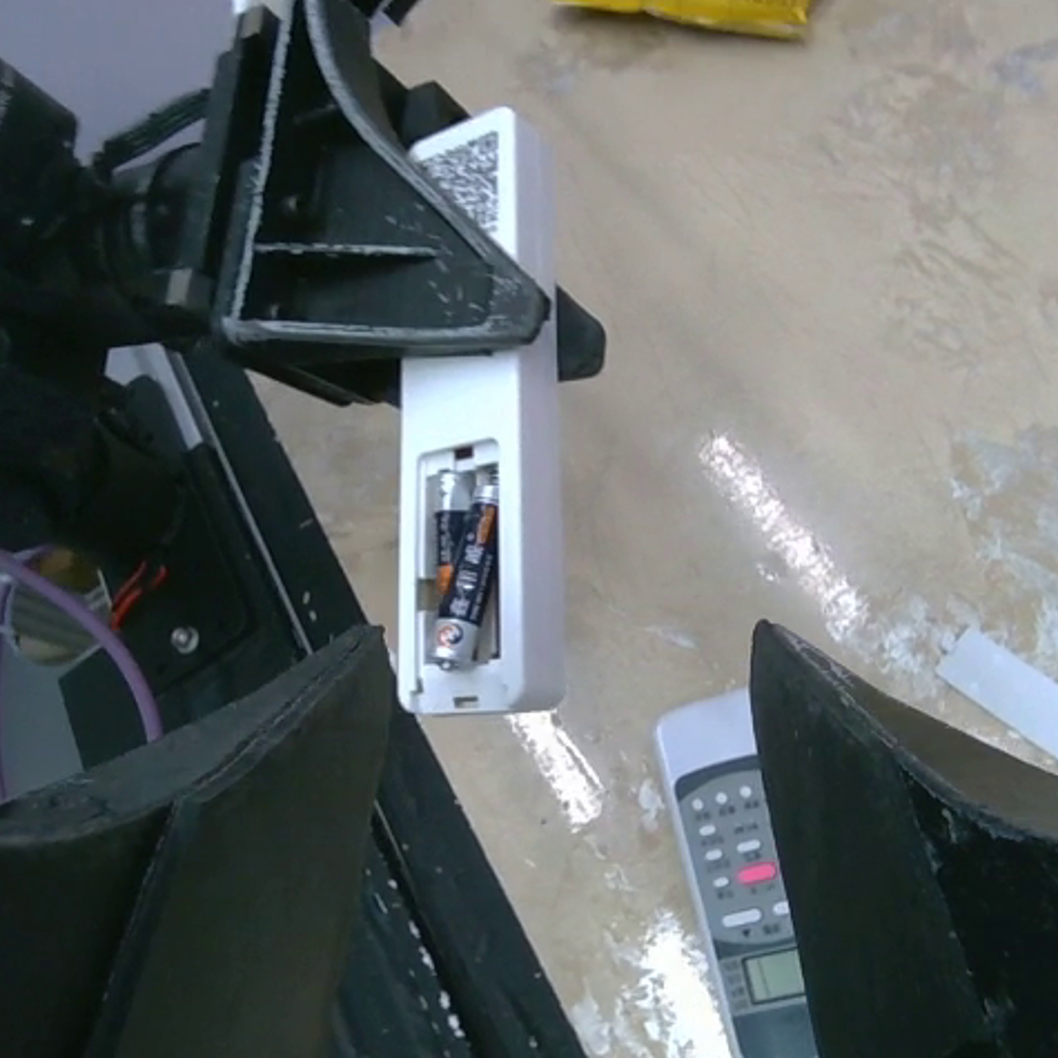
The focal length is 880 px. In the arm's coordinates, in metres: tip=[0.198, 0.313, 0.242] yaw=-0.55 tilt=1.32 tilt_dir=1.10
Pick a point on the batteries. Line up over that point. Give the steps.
Batteries: at (464, 564)
Going straight down, the gripper lands at: (743, 807)
Gap right in the picture ≈ -0.034 m
Gap up in the picture ≈ 0.031 m
Picture right, in the arm's axes = (cos(yaw), sin(yaw)) = (cos(-0.55), sin(-0.55)) = (0.853, -0.523)
Picture up, in the arm's axes = (-sin(yaw), cos(yaw)) = (0.523, 0.853)
Move = gap right × picture right + gap up × picture up = -0.034 × (0.853, -0.523) + 0.031 × (0.523, 0.853) = (-0.013, 0.044) m
Goal = tip + move = (0.198, 0.313) + (-0.013, 0.044) = (0.185, 0.357) m
Length of the move = √((-0.013)² + 0.044²) = 0.046 m
Lined up to begin with (within 0.02 m)? 0.046 ≥ 0.02, so no
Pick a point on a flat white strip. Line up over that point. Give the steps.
Flat white strip: at (1030, 700)
Going straight down, the gripper lands at: (743, 807)
Gap right in the picture ≈ 0.109 m
Gap up in the picture ≈ 0.036 m
Picture right, in the arm's axes = (cos(yaw), sin(yaw)) = (cos(-0.55), sin(-0.55)) = (0.853, -0.523)
Picture up, in the arm's axes = (-sin(yaw), cos(yaw)) = (0.523, 0.853)
Move = gap right × picture right + gap up × picture up = 0.109 × (0.853, -0.523) + 0.036 × (0.523, 0.853) = (0.112, -0.026) m
Goal = tip + move = (0.198, 0.313) + (0.112, -0.026) = (0.310, 0.287) m
Length of the move = √(0.112² + (-0.026)²) = 0.115 m
Lined up to begin with (within 0.02 m)? 0.115 ≥ 0.02, so no
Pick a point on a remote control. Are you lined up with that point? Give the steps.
Remote control: at (479, 435)
Going straight down, the gripper lands at: (743, 807)
Gap right in the picture ≈ -0.029 m
Gap up in the picture ≈ 0.060 m
Picture right, in the arm's axes = (cos(yaw), sin(yaw)) = (cos(-0.55), sin(-0.55)) = (0.853, -0.523)
Picture up, in the arm's axes = (-sin(yaw), cos(yaw)) = (0.523, 0.853)
Move = gap right × picture right + gap up × picture up = -0.029 × (0.853, -0.523) + 0.060 × (0.523, 0.853) = (0.007, 0.066) m
Goal = tip + move = (0.198, 0.313) + (0.007, 0.066) = (0.205, 0.379) m
Length of the move = √(0.007² + 0.066²) = 0.066 m
Lined up (within 0.02 m)? 0.066 ≥ 0.02, so no
